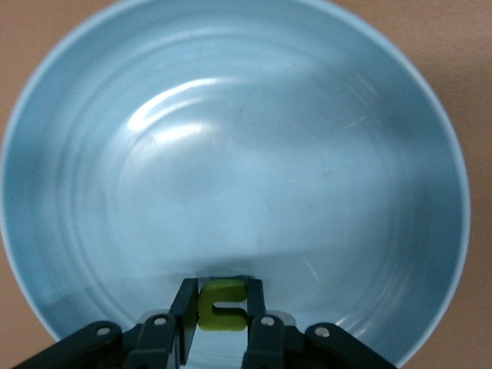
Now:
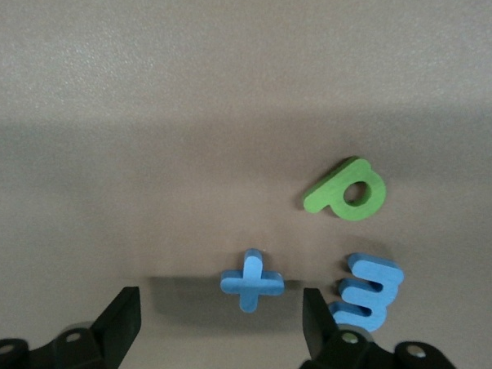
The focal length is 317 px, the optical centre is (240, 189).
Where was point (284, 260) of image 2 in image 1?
out of view
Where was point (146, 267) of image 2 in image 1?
out of view
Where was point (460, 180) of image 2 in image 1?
out of view
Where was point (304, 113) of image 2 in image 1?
out of view
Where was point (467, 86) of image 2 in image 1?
out of view
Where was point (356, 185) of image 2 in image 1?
out of view
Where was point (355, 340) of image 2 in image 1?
on the gripper
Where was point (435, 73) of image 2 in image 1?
out of view
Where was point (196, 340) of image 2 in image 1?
out of view
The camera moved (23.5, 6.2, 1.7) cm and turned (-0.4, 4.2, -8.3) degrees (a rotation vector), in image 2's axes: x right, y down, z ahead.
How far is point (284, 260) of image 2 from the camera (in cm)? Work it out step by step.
Same point in image 1: out of view, so can't triangulate
Depth ≈ 15.1 cm
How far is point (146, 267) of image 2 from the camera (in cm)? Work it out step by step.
Same point in image 1: out of view, so can't triangulate
Depth ≈ 15.5 cm
